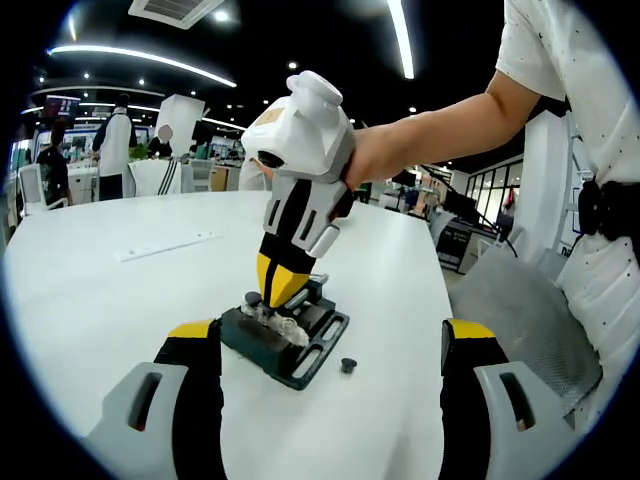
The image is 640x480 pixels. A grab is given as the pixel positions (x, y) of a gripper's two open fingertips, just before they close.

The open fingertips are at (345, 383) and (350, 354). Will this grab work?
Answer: Yes

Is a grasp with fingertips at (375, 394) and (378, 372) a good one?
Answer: No

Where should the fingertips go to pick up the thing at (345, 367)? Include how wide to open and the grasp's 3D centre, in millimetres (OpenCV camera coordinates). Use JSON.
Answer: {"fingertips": [[329, 362], [365, 370]], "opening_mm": 43, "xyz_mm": [24, 157, 209]}

